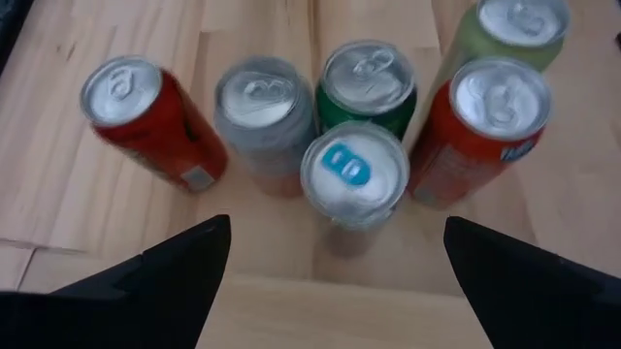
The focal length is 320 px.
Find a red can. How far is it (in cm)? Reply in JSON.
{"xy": [146, 115], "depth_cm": 19.9}
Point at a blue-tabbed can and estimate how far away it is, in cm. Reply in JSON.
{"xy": [353, 174], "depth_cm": 15.6}
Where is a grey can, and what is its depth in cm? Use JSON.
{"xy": [264, 107], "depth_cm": 19.2}
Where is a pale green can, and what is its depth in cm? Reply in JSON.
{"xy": [509, 28], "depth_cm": 19.8}
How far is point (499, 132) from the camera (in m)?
0.170
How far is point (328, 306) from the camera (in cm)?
21.9
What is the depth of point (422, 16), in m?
0.362
